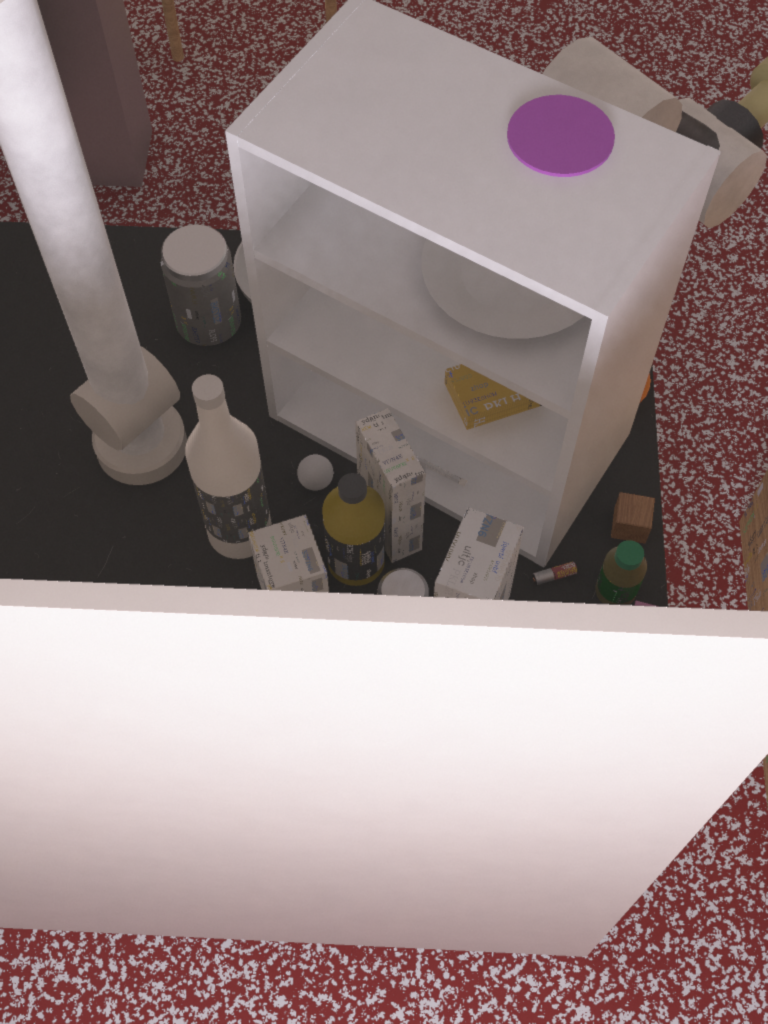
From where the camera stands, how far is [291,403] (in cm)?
154.3

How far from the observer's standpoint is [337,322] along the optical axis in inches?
55.50

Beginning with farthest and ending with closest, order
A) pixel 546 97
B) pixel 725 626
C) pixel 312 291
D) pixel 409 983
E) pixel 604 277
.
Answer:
pixel 409 983, pixel 312 291, pixel 546 97, pixel 604 277, pixel 725 626

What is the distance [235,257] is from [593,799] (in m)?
0.824

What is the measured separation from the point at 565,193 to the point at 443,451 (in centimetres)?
47.4

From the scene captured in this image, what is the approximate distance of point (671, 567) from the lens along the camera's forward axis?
233.1cm

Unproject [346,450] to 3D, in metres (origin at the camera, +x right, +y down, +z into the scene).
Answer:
(-0.045, -0.075, 1.511)

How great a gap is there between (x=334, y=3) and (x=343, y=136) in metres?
2.023

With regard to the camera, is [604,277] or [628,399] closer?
[604,277]

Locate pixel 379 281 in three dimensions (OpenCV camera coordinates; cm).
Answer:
(-0.4, -23.0, 124.2)

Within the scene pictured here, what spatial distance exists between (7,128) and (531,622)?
59.4 cm

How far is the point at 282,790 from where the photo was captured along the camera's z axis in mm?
1221

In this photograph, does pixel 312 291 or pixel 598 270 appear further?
pixel 312 291

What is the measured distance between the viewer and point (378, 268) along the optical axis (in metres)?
1.250

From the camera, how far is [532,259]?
3.469ft

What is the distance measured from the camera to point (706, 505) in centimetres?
239.3

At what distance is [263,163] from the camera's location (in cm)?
119.2
